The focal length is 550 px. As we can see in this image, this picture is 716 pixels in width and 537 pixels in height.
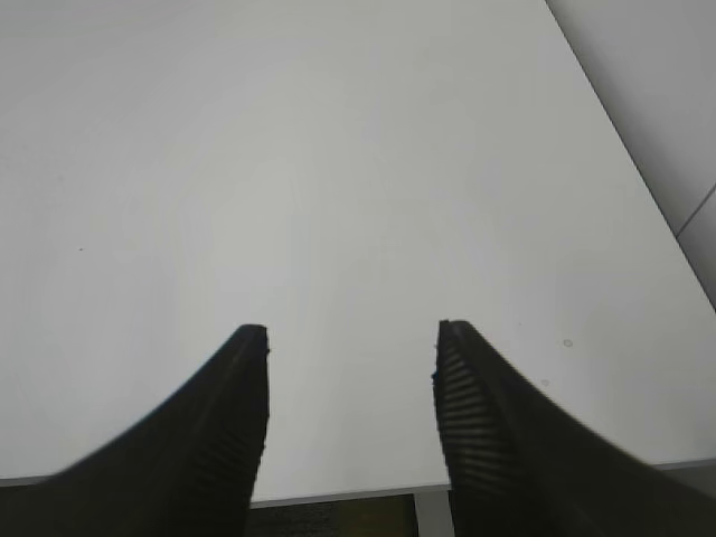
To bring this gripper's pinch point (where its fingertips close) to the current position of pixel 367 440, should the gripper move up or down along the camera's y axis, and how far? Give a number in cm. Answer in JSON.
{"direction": "down", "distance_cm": 9.0}

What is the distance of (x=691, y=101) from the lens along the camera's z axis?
46.0 cm

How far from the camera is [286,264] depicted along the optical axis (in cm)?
40.1

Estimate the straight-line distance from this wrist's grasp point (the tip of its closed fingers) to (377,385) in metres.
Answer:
0.236

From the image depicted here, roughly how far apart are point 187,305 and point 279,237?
8.3cm

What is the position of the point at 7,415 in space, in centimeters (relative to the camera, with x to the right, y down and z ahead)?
(-21.1, 10.0, 32.9)

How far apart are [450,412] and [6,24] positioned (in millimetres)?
654

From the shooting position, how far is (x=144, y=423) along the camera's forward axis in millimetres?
80

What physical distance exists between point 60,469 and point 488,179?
361 mm

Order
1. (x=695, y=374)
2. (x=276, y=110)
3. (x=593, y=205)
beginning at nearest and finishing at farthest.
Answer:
1. (x=695, y=374)
2. (x=593, y=205)
3. (x=276, y=110)

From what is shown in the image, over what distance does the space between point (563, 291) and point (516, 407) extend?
1.095ft

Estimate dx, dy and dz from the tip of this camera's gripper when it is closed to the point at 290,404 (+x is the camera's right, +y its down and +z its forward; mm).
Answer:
(-42, 72, 218)

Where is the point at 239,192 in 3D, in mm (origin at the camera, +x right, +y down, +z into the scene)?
(-98, -44, 442)

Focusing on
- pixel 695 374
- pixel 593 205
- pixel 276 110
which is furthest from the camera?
pixel 276 110

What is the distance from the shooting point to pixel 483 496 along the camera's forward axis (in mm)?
89

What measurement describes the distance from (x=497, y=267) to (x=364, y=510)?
188 mm

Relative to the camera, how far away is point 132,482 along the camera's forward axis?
65mm

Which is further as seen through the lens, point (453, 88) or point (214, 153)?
point (453, 88)

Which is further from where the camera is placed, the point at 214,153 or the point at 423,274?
the point at 214,153

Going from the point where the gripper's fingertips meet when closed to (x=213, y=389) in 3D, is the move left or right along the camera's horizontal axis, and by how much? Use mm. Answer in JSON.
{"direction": "left", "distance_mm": 23}

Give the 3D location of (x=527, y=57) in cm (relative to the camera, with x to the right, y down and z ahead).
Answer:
(16.8, -19.1, 55.7)

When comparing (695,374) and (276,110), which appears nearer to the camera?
(695,374)

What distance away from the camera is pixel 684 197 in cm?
47.6

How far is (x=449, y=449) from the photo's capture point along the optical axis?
11.1cm

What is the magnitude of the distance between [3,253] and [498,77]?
1.471ft

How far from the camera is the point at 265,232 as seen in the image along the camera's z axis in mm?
419

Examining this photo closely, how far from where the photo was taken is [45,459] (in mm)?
316
